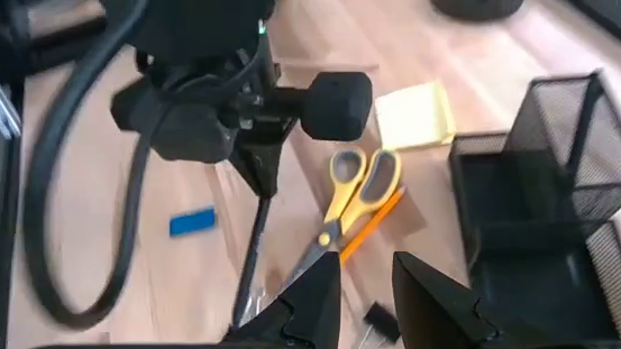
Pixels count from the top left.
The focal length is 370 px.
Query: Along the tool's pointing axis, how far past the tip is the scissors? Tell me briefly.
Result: About 25.4 centimeters.
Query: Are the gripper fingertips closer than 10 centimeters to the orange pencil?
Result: No.
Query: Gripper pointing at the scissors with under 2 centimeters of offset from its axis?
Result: No.
